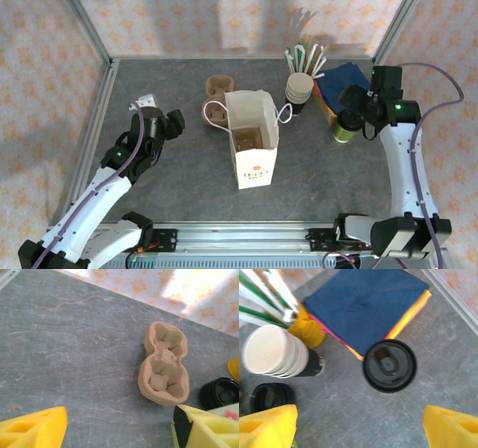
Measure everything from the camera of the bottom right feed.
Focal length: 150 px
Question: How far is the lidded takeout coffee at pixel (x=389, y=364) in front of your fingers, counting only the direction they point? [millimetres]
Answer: 130 millimetres

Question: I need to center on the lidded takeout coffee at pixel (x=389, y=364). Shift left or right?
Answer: right

